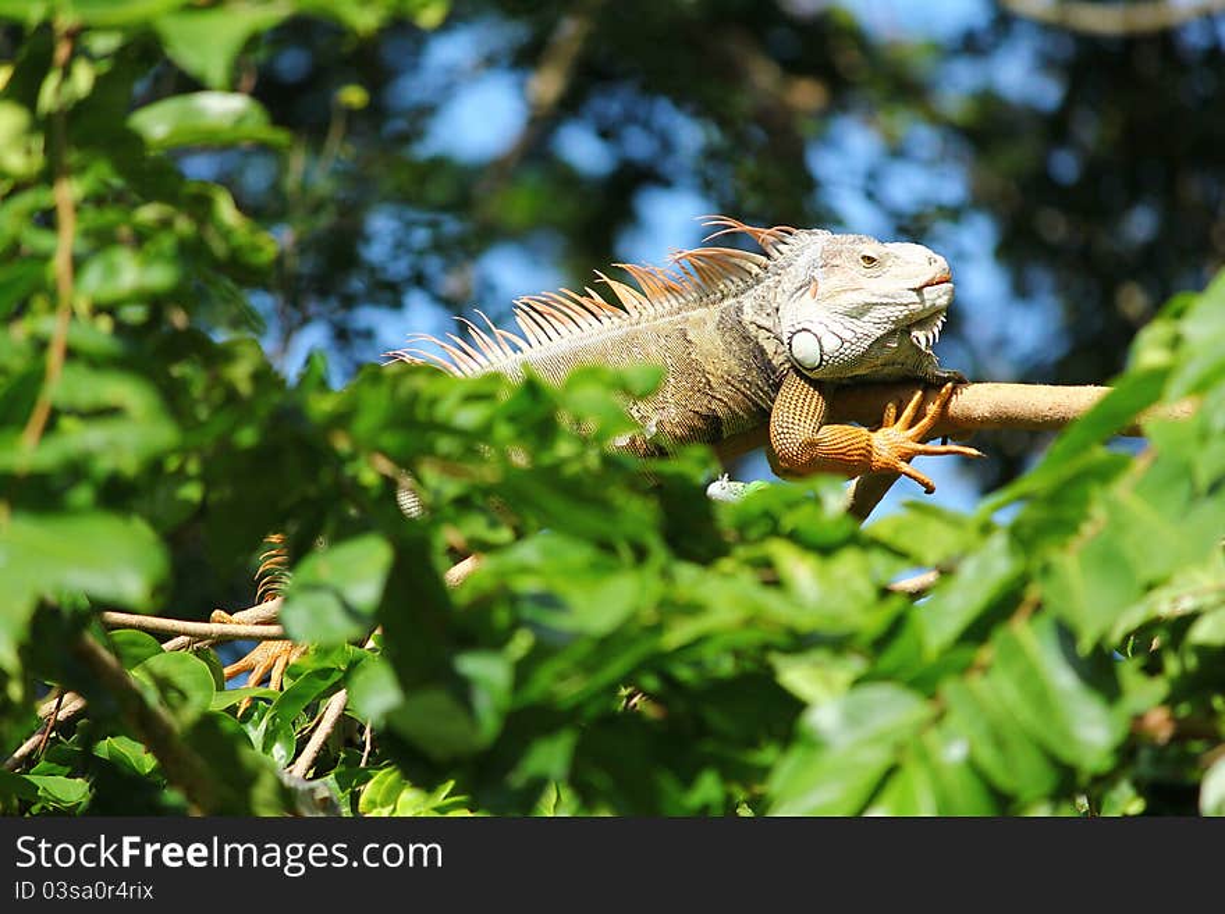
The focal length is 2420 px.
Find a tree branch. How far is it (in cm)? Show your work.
Position in the image: (970, 411)
Endpoints: (716, 448), (1196, 402)
Size in pixels = √((1196 - 716)² + (448 - 402)²) = 482 px
Real size ≈ 26.0 cm
Distance = focal length × real size / size in pixels = 2420 × 26.0 / 482 = 130.5 cm
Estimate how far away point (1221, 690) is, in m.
0.88
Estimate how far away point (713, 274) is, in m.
1.53
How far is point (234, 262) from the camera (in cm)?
89.5
